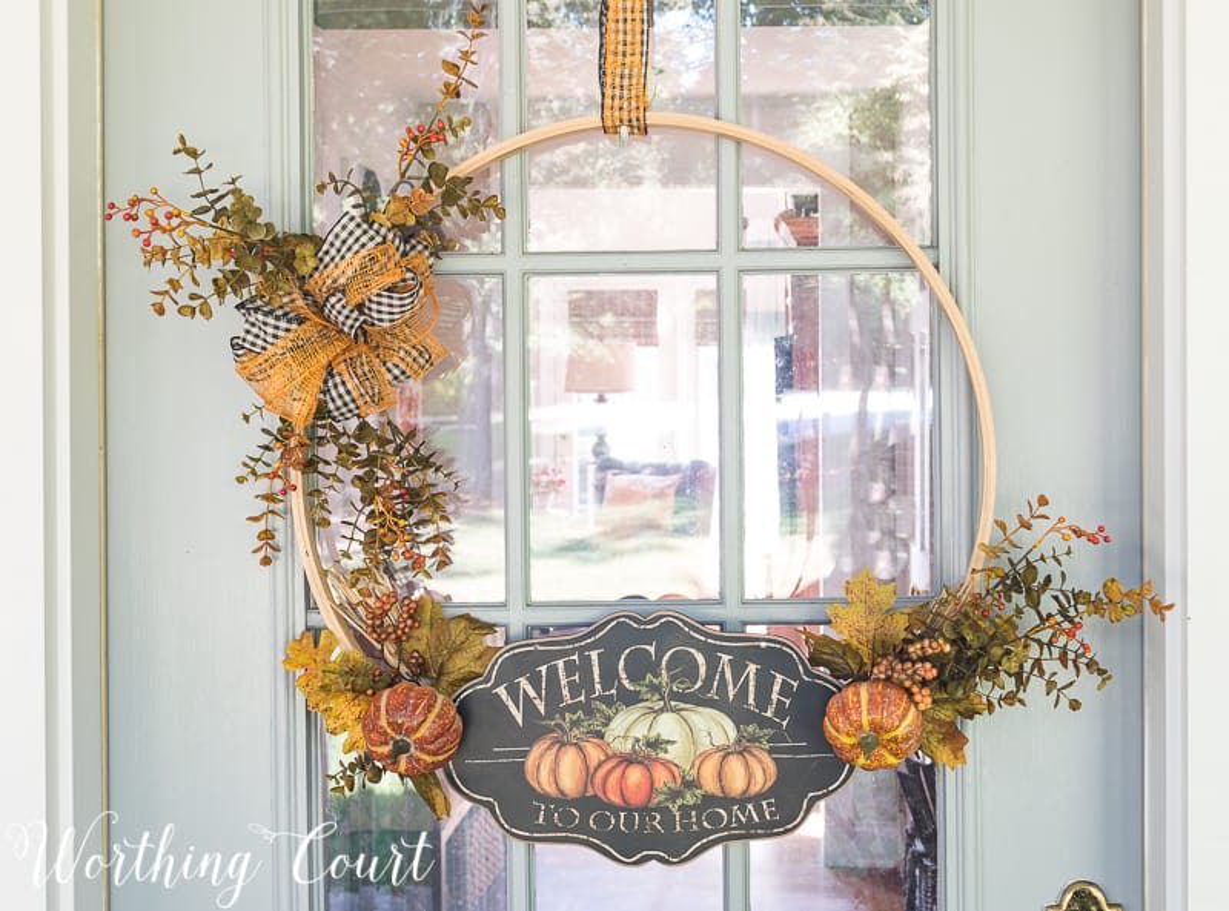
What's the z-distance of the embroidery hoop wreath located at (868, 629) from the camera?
around 147.8cm

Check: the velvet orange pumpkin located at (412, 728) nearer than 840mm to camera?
no

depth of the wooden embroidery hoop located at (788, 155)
around 148.4cm

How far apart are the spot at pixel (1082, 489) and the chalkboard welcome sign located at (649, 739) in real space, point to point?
around 44.4cm

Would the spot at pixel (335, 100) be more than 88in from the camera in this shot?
no

